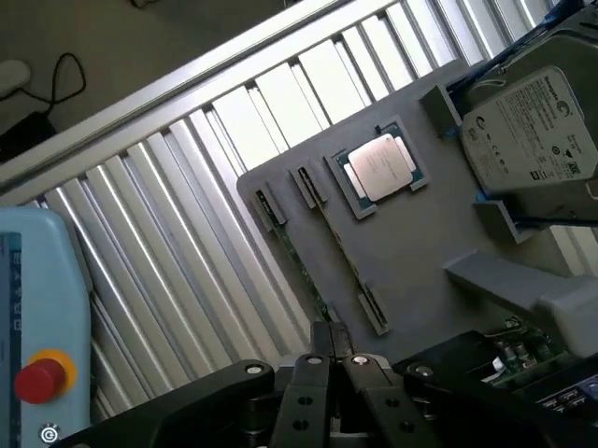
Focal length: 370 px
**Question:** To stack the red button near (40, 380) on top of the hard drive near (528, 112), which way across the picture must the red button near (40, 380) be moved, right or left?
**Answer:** Right.

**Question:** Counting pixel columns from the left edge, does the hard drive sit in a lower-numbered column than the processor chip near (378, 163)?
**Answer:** No.

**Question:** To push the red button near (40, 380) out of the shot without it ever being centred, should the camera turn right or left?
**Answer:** Right.

